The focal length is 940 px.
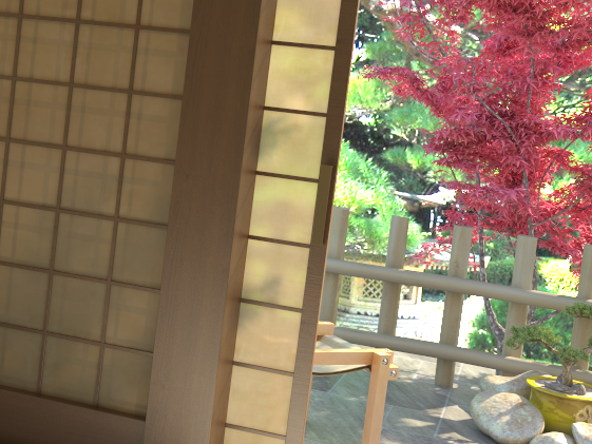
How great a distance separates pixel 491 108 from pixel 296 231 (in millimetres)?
3091

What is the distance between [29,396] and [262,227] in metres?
1.16

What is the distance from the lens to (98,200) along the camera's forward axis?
3643 millimetres

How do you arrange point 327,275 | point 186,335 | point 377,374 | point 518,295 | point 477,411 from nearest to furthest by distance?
point 186,335
point 377,374
point 477,411
point 518,295
point 327,275

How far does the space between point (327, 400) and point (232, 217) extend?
2.26 meters

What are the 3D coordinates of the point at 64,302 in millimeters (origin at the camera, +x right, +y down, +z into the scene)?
(-923, 320, 3708)

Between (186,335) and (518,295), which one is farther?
(518,295)

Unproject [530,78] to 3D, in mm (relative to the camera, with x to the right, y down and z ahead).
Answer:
(1526, -938, 6159)

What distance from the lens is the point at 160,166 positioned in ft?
11.7

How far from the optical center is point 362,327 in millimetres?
9674

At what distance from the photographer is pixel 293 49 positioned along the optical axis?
3526 millimetres

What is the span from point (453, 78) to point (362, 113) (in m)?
3.05

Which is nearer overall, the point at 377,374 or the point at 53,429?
the point at 53,429

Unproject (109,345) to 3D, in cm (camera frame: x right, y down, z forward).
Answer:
(-74, 49, 367)

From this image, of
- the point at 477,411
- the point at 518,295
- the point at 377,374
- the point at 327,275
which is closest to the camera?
the point at 377,374

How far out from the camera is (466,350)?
5926mm

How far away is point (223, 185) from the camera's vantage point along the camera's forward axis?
3.41 m

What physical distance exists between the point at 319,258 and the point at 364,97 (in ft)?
20.0

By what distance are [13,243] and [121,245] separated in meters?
0.48

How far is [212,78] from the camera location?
3.40 metres

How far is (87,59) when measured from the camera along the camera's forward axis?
3.61m

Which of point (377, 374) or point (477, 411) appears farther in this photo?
point (477, 411)

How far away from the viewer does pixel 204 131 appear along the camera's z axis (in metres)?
3.42
